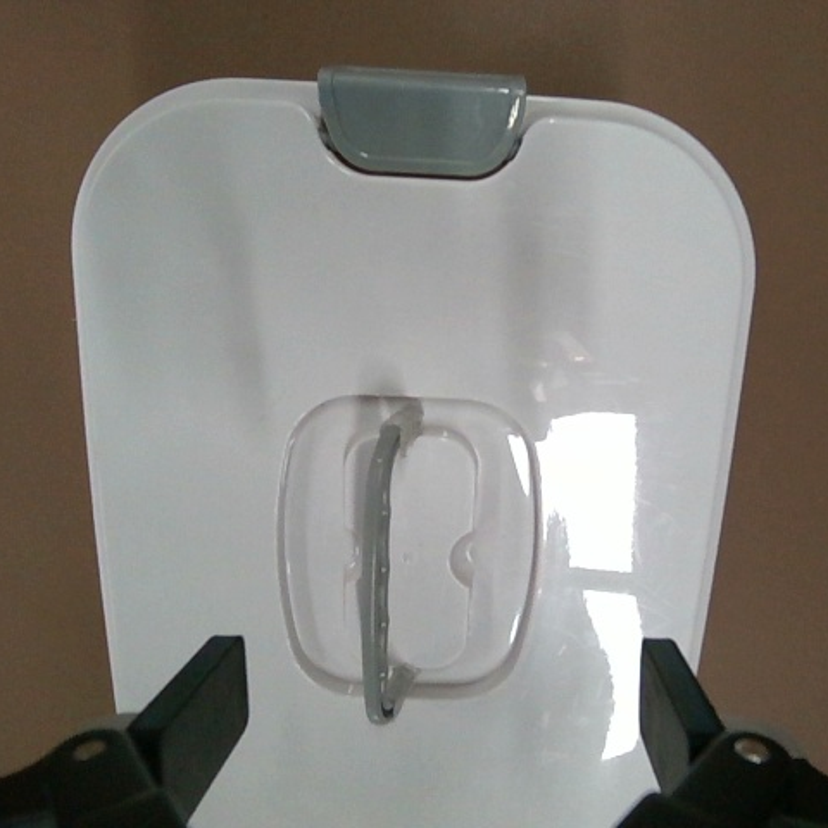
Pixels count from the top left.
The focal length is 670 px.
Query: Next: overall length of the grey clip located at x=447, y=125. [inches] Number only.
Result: 2.4
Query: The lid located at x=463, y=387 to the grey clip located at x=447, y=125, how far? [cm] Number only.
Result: 8.6
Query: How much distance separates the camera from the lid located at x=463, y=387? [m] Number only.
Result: 0.237
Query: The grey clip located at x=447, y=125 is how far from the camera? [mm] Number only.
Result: 208
